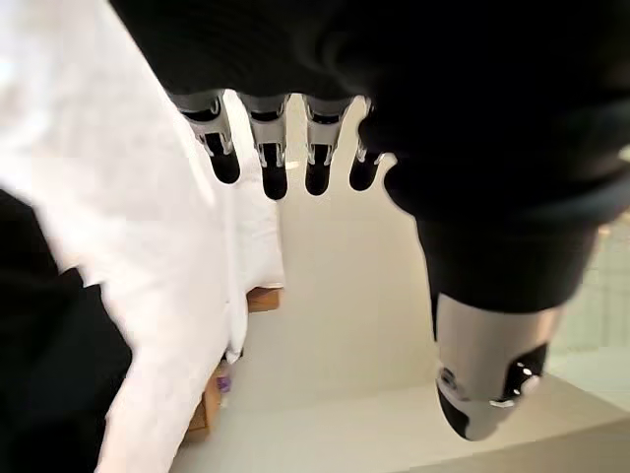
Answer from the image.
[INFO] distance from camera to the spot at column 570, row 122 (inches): 1.9
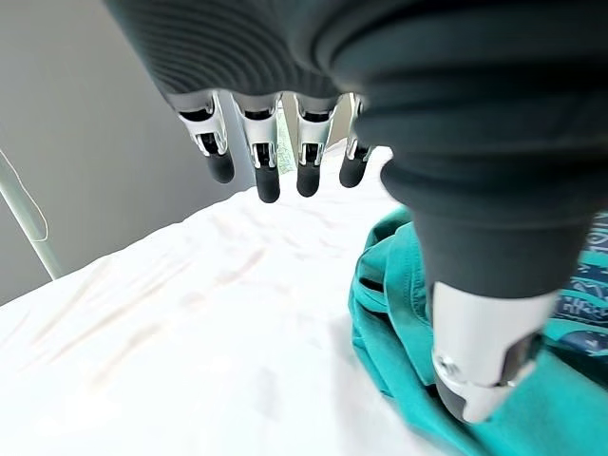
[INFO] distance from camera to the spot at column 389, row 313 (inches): 6.7
